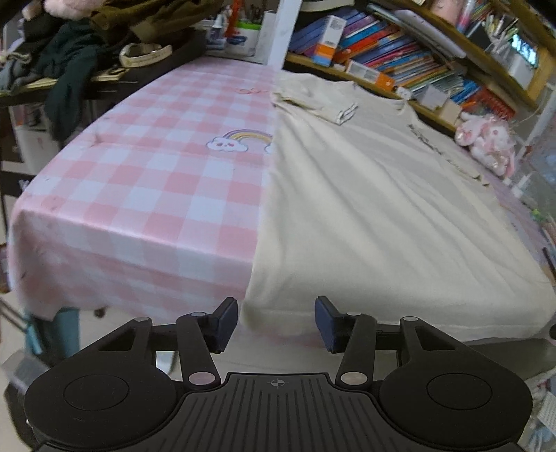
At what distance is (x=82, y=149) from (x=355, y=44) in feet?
2.26

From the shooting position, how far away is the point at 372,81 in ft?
1.86

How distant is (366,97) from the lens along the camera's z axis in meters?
0.53

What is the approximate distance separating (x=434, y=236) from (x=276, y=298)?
175 millimetres

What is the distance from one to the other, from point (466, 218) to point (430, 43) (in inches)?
21.87

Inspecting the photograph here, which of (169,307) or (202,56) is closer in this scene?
(169,307)

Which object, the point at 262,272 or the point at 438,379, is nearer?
the point at 438,379

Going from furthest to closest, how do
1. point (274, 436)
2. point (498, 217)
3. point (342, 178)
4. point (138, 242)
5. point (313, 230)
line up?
point (498, 217) → point (342, 178) → point (313, 230) → point (138, 242) → point (274, 436)

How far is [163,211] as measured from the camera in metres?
0.17

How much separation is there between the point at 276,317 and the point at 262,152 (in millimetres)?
160

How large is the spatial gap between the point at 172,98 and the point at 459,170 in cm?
50.7

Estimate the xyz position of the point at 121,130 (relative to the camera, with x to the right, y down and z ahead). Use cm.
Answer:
(-16.6, -11.4, 21.9)

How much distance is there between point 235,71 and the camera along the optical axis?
44.1 cm

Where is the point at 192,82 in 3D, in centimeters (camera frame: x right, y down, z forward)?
(-14.0, -25.2, 34.8)

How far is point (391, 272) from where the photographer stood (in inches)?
7.12

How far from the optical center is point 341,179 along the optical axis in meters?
0.25

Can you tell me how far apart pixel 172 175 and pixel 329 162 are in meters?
0.16

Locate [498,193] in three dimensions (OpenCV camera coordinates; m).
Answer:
(0.550, -0.112, 0.466)

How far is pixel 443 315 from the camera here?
182 mm

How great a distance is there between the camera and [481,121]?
0.54m

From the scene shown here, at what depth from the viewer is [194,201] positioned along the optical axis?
181mm

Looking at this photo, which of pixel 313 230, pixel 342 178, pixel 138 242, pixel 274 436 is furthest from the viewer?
pixel 342 178

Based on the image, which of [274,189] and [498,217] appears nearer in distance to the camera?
[274,189]
